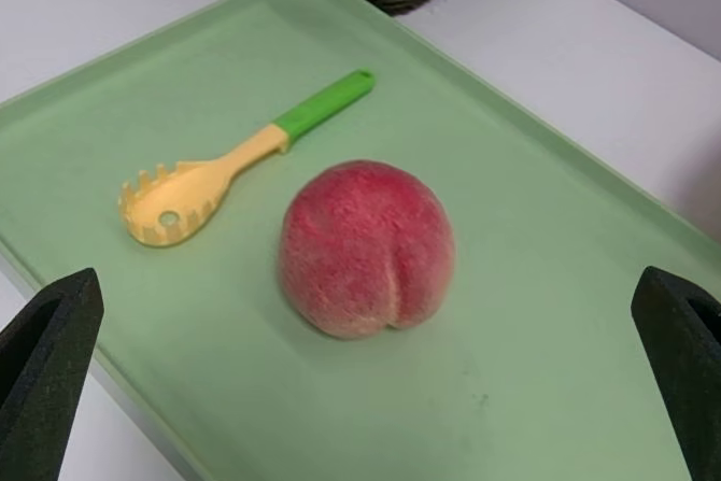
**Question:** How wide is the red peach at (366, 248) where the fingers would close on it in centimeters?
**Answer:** approx. 7.0 cm

